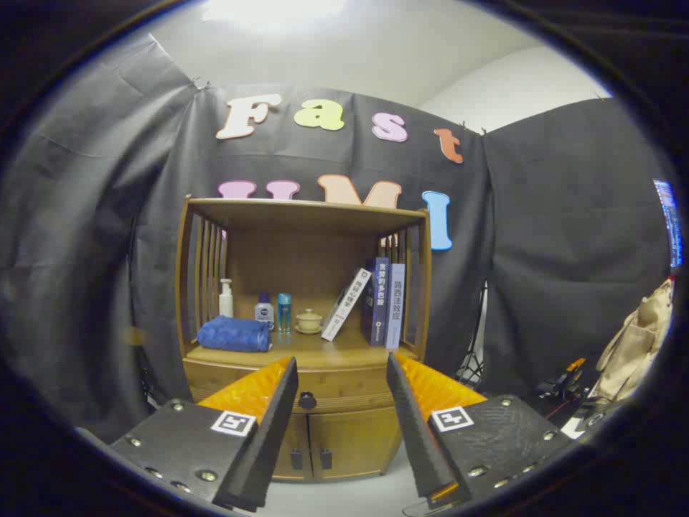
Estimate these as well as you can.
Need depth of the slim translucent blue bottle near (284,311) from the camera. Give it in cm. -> 67.7 centimetres
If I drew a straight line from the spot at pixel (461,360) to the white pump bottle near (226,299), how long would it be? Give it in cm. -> 120.3 centimetres
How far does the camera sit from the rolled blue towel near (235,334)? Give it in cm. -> 46.2 centimetres
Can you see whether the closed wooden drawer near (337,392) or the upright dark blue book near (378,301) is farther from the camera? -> the upright dark blue book
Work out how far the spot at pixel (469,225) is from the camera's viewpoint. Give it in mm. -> 1053 millimetres
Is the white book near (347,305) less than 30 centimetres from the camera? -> nope
